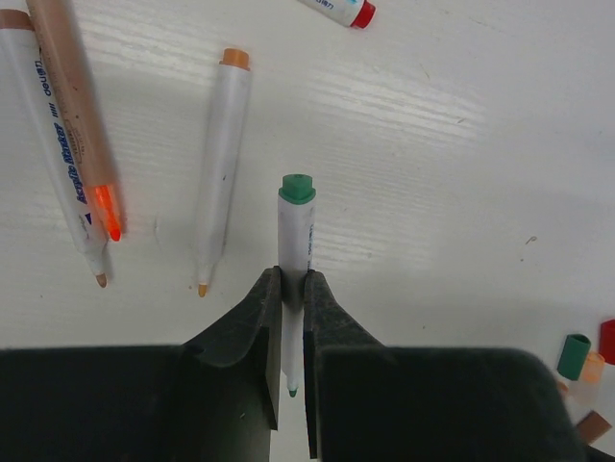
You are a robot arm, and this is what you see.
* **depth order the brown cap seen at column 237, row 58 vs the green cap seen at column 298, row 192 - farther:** the brown cap
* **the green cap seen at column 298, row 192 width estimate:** 0.4 inches
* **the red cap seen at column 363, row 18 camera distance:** 6.2 inches
